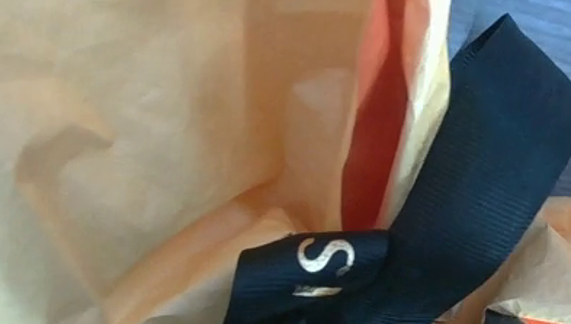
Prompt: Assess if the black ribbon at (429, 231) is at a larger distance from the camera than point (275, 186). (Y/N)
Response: N

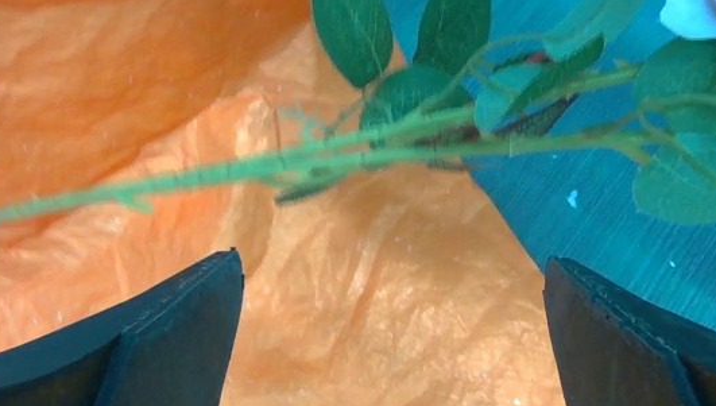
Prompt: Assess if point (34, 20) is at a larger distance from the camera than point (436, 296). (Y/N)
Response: N

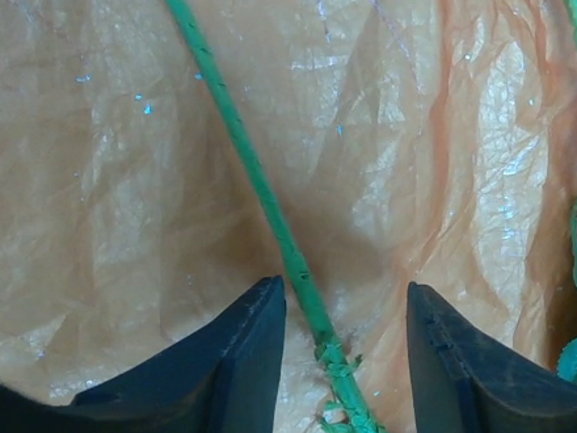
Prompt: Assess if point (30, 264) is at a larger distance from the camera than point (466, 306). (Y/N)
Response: N

